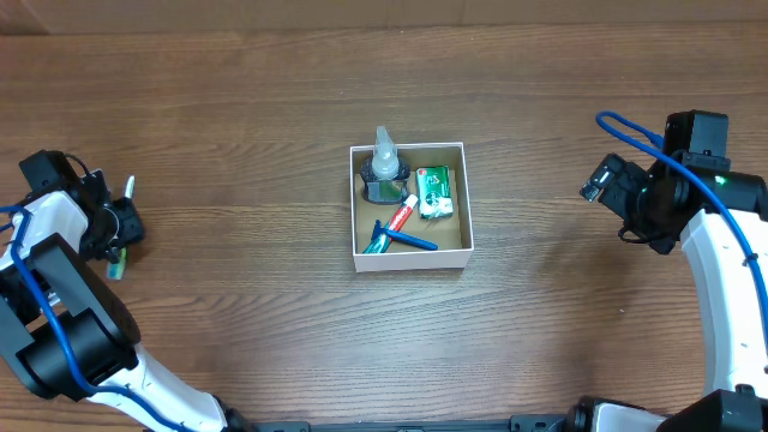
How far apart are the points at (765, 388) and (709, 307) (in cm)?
8.5
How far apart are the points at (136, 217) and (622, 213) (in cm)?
70.1
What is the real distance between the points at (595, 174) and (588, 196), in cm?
3.0
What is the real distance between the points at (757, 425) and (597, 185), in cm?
38.2
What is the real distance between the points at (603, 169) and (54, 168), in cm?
72.8
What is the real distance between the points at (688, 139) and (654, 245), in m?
0.173
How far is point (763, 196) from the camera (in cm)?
51.5
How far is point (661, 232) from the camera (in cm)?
70.2
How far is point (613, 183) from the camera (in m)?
0.702
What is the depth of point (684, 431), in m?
0.441
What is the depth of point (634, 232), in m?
0.718
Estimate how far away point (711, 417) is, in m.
0.408
